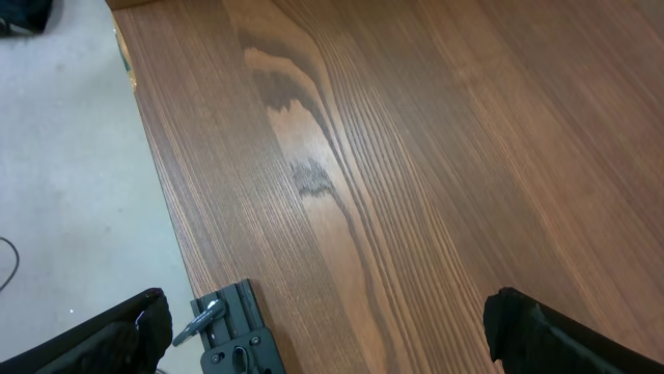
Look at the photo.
Looking at the spot at pixel (435, 107) and the spot at pixel (194, 269), the one further back is the spot at pixel (435, 107).
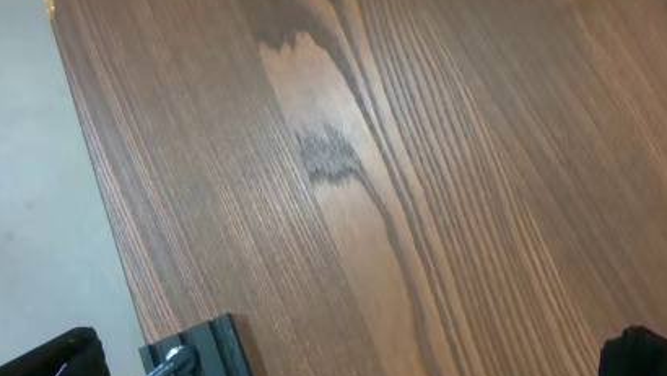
Looking at the spot at pixel (90, 231) and the spot at pixel (412, 271), the one further back is the spot at pixel (90, 231).
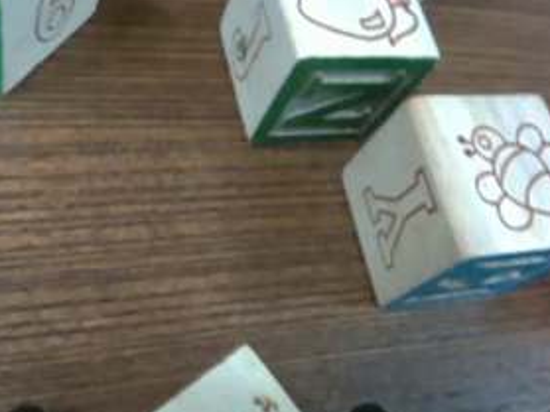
Looking at the spot at pixel (257, 117) and the spot at pixel (267, 407), the one further back is the spot at pixel (257, 117).
